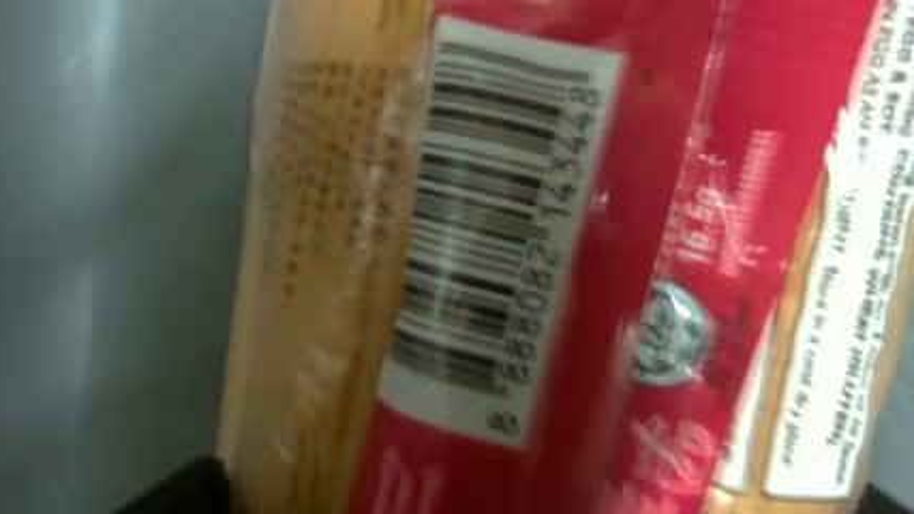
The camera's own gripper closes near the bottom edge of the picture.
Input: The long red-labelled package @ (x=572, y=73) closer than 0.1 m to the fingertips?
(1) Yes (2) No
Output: (1)
